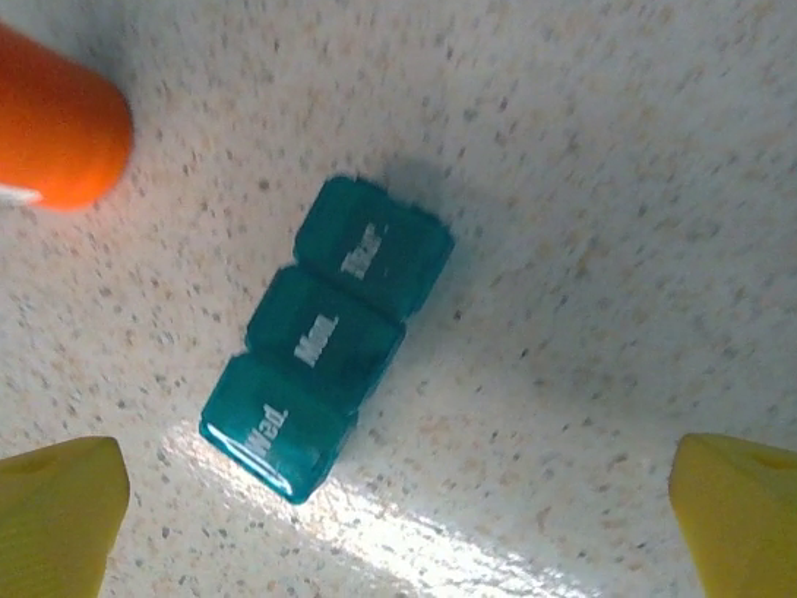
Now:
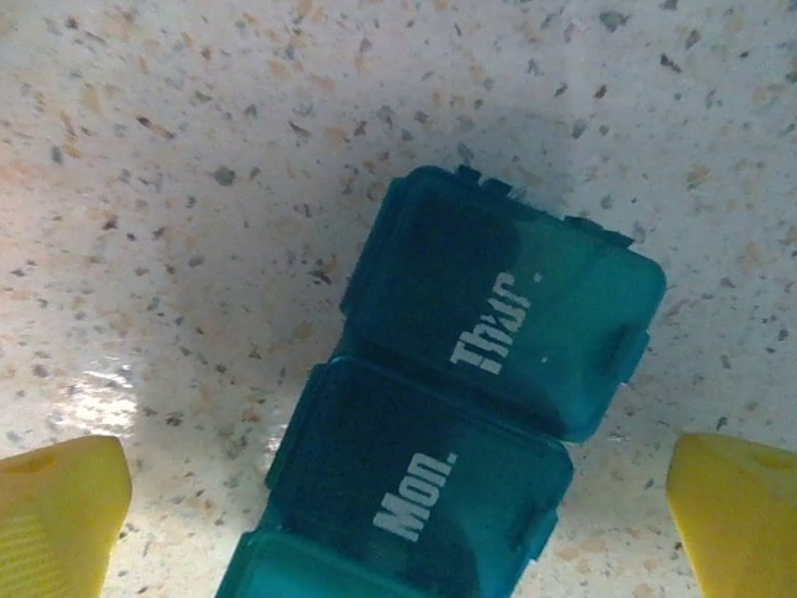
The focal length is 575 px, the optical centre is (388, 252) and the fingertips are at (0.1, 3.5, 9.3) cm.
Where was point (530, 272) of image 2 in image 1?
[383, 224]
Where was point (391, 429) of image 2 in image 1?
[307, 308]
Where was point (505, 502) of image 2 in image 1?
[363, 356]
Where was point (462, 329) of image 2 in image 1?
[348, 251]
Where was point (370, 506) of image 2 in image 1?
[293, 342]
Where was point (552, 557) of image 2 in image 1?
[416, 431]
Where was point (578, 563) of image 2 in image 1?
[432, 437]
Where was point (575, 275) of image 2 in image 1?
[405, 228]
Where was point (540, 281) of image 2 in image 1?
[387, 229]
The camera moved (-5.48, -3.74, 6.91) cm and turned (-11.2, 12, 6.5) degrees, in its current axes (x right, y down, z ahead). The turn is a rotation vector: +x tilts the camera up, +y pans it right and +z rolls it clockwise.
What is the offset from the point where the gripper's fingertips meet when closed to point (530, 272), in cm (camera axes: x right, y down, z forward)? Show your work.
Same point in image 1: (383, 224)
Lens distortion: small
With the camera's turn undone = (383, 224) rotated by (11.2, -12, -6.5) degrees = (248, 114)
Disparity in x = 248 − 530 = -282 px
Pixels from centre = 248 − 388 = -140 px
Depth = (focal length × move right − pixels from centre × move ahead) ÷ disparity = (575 × (-5.48) − (-140) × 6.91) ÷ (-282) = (-3151 − (-967.4)) ÷ (-282) = -2183.6 ÷ (-282) = 7.7 cm
Right of the camera = (x − centre x) × depth ÷ focal length = (530 − 388) × 7.7 ÷ 575 = 1.9 cm
Down from the camera = (y − centre y) × depth ÷ focal length = (272 − 252) × 7.7 ÷ 575 = 0.3 cm
From the fingertips = (right, down, depth) − fingertips = (1.9, 0.3, 7.7) − (0.1, 3.5, 9.3) = (1.8, -3.2, -1.6) cm
Between the fingers? no
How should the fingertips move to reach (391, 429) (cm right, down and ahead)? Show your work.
Same point in image 1: (307, 308)
Lens distortion: small
With the camera's turn undone = (307, 308) rotated by (11.2, -12, -6.5) degrees = (179, 211)
Disparity in y = 211 − 429 = -218 px
Pixels from centre = 211 − 252 = -41 px
Depth = (focal length × move down − pixels from centre × move ahead) ÷ disparity = (575 × (-3.74) − (-41) × 6.91) ÷ (-218) = (-2150.5 − (-283.31)) ÷ (-218) = -1867.19 ÷ (-218) = 8.6 cm
Right of the camera = (x − centre x) × depth ÷ focal length = (391 − 388) × 8.6 ÷ 575 = 0.0 cm
Down from the camera = (y − centre y) × depth ÷ focal length = (429 − 252) × 8.6 ÷ 575 = 2.6 cm
From the fingertips = (right, down, depth) − fingertips = (0.0, 2.6, 8.6) − (0.1, 3.5, 9.3) = (-0.1, -0.9, -0.7) cm
Between the fingers? maybe
